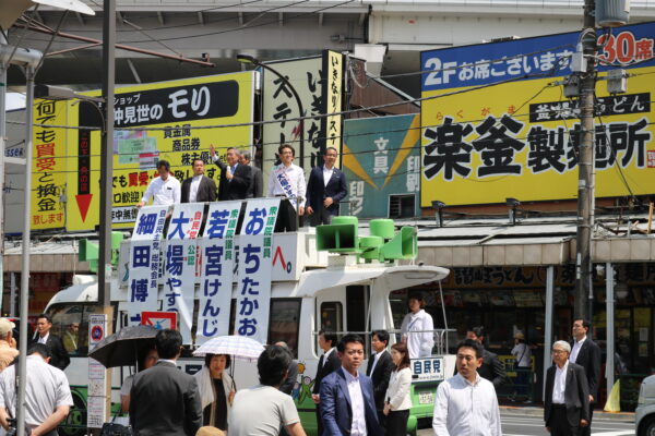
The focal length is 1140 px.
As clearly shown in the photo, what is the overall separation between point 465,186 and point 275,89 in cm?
756

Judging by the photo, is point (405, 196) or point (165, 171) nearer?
point (165, 171)

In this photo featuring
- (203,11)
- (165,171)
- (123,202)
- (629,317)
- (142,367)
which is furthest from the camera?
(203,11)

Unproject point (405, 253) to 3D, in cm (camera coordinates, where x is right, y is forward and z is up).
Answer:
(113, 1648, -51)

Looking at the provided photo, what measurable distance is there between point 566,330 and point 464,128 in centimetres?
596

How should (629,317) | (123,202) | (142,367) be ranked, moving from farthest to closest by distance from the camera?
1. (123,202)
2. (629,317)
3. (142,367)

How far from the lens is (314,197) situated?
18.1m

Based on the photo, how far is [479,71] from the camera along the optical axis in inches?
1209

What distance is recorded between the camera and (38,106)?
1547 inches

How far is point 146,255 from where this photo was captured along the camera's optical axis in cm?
1814

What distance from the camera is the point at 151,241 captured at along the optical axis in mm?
18172

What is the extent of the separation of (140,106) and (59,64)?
1343cm

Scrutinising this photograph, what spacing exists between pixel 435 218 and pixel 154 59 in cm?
1933

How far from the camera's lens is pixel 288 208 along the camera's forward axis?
16984 mm

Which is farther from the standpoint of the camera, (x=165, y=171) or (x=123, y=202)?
(x=123, y=202)

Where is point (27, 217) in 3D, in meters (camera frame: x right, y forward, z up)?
(-2.29, 8.72, 0.00)

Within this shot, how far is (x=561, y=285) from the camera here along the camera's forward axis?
94.6ft

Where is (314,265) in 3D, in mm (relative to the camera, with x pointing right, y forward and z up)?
(-184, 16656, -694)

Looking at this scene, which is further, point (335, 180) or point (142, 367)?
point (335, 180)

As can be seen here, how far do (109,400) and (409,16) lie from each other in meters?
30.4

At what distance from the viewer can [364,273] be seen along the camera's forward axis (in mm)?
15695

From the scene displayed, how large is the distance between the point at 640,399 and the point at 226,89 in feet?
71.4

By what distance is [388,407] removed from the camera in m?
13.1
